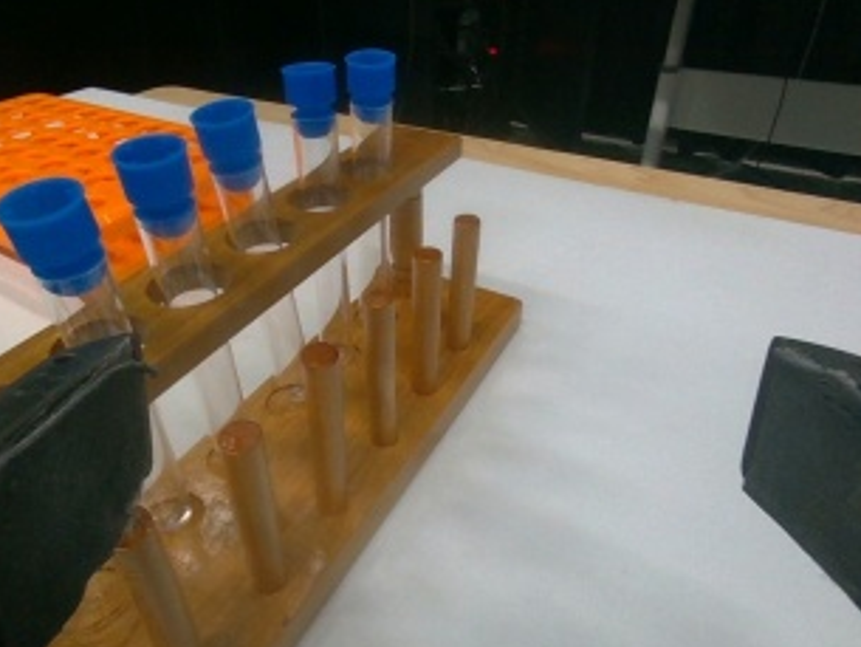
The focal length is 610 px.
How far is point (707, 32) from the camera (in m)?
1.569
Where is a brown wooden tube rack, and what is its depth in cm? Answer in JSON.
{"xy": [252, 622], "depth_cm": 16.0}
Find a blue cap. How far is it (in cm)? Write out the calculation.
Pixel: (46, 216)
Opposite edges: (31, 182), (74, 292)
Apparent size = √((74 − 31)² + (292 − 182)²) = 118 px
Actual size ≈ 2.2 cm
Distance from the camera = focal length × actual size ÷ apparent size = 610 × 2.2 ÷ 118 = 11.4 cm
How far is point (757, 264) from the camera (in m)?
0.321
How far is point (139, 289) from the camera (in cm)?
16.0
